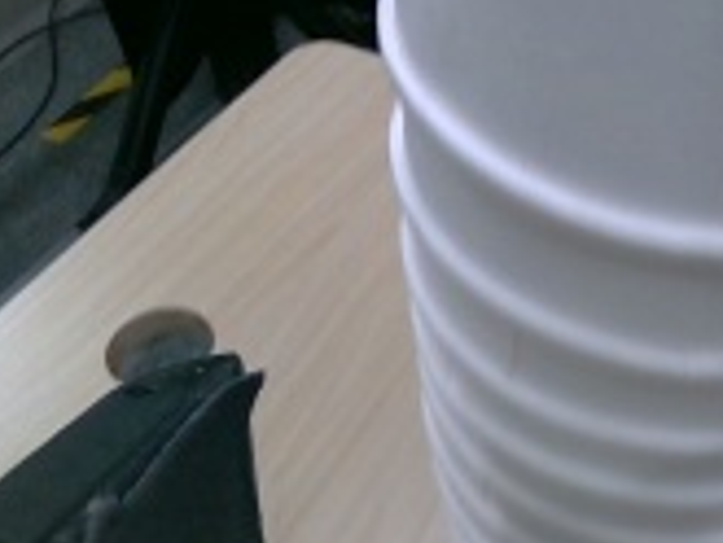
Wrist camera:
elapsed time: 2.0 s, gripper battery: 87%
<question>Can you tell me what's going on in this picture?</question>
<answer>A tall stack of white cups stands close to the camera beside a light wooden tabletop, with a dark gripper at the lower left and a cluttered grey floor behind.</answer>
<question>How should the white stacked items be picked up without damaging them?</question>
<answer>Gently, without squeezing hard</answer>
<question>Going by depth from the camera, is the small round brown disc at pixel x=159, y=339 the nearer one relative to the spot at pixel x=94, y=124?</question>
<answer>Yes</answer>
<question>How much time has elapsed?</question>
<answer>The elapsed time is 2.0 s.</answer>
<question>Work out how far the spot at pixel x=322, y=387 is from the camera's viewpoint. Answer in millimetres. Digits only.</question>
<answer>451</answer>
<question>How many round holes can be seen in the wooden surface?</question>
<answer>There is one round hole in the wooden surface.</answer>
